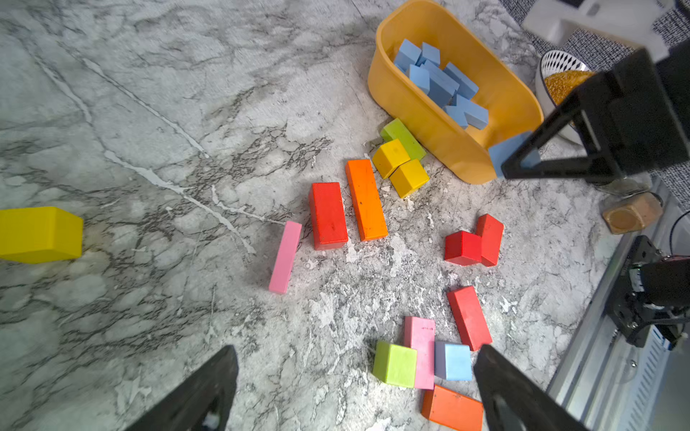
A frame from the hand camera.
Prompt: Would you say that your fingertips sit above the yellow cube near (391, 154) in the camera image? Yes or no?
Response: no

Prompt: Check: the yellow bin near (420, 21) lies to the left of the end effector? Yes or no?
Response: no

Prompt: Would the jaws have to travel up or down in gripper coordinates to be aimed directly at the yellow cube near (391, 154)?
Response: up

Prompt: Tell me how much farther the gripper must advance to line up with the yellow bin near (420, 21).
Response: 36.0 cm

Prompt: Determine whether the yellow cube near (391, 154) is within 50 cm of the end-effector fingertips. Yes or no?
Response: yes

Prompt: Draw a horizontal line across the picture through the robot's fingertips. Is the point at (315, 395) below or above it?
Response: below

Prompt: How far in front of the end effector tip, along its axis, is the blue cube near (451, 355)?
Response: 8.7 cm

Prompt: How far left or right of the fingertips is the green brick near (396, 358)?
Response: 3.8 cm right

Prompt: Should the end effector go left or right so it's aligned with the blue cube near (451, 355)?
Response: right

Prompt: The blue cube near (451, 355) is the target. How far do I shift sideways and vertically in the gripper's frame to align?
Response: 9.3 cm right; 12.2 cm down

